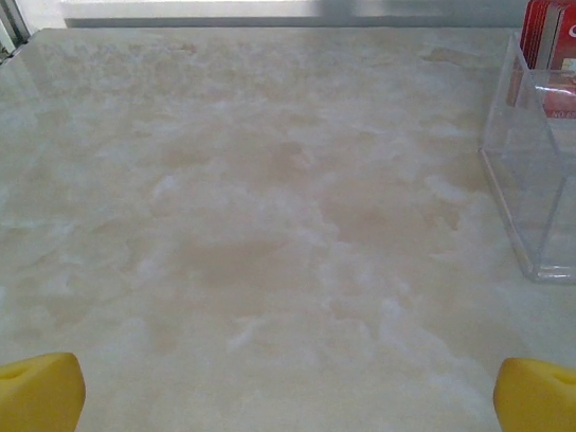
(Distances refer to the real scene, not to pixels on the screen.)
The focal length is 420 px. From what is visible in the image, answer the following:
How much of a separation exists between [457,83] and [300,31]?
150 mm

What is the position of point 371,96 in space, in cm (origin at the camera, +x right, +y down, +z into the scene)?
(5.9, -8.5, 30.0)

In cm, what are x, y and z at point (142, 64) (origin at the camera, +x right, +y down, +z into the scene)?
(-12.0, -12.5, 34.3)

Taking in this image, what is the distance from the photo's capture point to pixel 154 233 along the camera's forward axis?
21.3cm

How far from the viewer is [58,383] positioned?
0.085 metres

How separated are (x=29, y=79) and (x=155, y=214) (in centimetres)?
20.4

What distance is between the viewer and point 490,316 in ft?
0.580

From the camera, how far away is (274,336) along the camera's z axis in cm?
17.2

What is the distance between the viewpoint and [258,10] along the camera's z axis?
415 mm

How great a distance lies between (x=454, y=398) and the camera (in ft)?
0.502

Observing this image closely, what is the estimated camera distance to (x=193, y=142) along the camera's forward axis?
0.873 ft

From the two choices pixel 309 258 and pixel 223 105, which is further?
pixel 223 105

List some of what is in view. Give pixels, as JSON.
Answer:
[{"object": "clear box", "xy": [567, 181]}]

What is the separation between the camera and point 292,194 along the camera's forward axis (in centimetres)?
23.1

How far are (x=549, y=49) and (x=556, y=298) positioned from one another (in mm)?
122

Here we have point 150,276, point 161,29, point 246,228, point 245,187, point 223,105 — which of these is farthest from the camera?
point 161,29

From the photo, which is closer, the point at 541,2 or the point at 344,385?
the point at 344,385

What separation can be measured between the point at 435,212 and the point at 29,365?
0.628 feet
